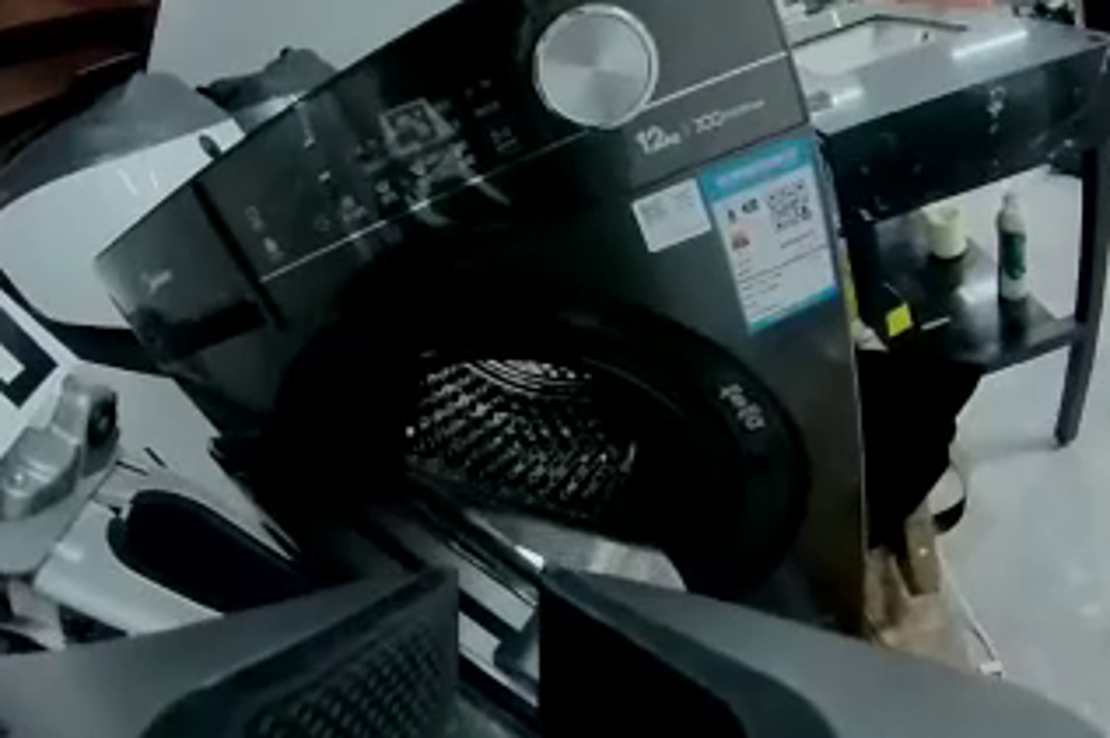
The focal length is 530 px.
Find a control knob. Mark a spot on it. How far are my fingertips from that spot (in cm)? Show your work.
Where the fingertips would meet: at (464, 566), depth: about 10.7 cm
Control knob: at (593, 61), depth: about 25.1 cm
Ahead = object depth - fingertip depth = 25.1 - 10.7 = 14.4 cm
Right of the fingertips: about 5.6 cm
Down from the fingertips: about -18.4 cm
Straight-line distance = sqrt(ahead^2 + right^2 + down^2) = sqrt(14.4^2 + 5.6^2 + (-18.4)^2) = 24.0 cm
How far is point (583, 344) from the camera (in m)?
0.359
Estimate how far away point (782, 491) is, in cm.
40.6
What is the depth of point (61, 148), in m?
0.607
